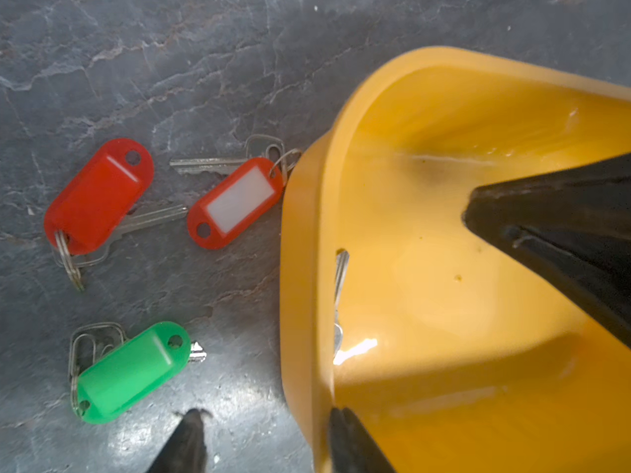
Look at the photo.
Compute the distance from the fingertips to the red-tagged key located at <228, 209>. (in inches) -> 3.2
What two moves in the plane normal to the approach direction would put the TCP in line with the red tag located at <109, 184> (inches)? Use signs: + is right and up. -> [-2.4, 1.8]
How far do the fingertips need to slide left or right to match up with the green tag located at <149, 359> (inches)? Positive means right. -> -1.9
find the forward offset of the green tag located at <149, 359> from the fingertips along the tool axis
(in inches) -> 1.5
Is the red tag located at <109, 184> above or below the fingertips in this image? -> above
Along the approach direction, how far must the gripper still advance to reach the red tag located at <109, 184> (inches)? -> 2.5
